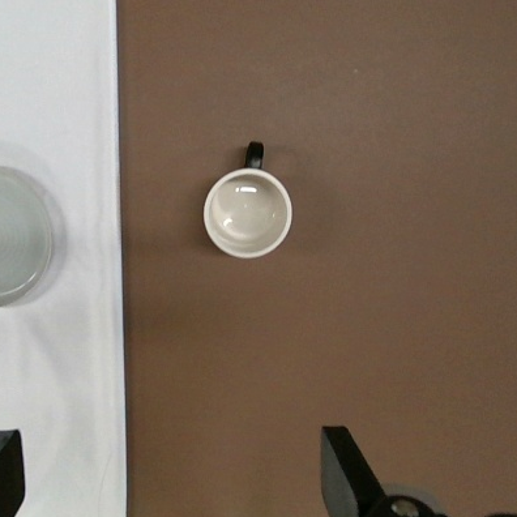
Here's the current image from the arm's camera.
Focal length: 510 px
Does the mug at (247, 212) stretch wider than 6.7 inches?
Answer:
No.
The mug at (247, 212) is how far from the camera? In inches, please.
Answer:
24.7
